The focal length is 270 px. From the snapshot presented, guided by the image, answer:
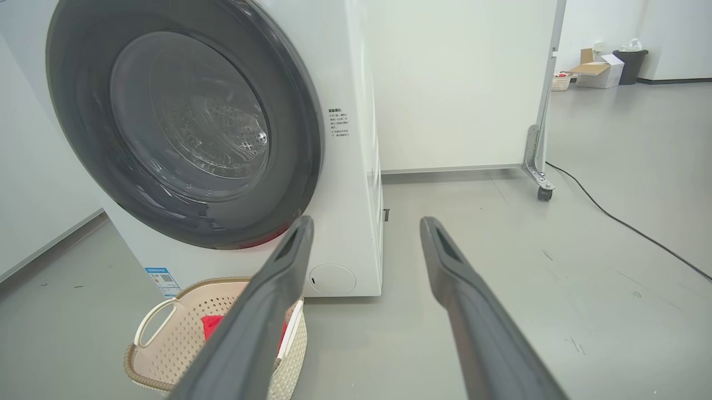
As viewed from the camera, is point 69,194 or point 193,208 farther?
point 69,194

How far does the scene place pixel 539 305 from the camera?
559 millimetres

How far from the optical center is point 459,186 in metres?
1.038

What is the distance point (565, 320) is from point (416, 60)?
0.797m

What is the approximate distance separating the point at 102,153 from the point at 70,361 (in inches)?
18.91

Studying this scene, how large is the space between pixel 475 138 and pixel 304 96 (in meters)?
0.758

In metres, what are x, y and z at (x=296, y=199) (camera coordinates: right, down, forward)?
(-0.097, -0.037, 0.446)

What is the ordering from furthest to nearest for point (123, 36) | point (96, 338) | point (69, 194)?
1. point (69, 194)
2. point (96, 338)
3. point (123, 36)

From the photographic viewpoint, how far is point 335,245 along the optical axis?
1.761 feet

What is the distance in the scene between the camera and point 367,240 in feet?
1.727

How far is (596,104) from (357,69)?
7.400ft

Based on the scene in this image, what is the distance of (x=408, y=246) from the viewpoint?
778 mm

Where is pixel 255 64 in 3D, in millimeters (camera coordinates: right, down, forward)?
(-140, -220, 377)

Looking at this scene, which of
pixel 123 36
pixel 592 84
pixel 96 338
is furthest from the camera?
pixel 592 84

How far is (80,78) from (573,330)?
942 millimetres

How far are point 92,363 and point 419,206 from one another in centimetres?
94.7

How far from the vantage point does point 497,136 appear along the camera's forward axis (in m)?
0.941

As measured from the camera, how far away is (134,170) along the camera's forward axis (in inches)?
19.24

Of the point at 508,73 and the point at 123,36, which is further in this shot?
the point at 508,73

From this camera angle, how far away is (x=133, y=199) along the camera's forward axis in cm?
49.5

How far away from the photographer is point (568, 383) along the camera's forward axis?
1.409 feet

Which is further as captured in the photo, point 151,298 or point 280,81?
point 151,298

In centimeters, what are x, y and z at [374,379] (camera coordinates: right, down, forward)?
(3.3, 27.6, 47.8)
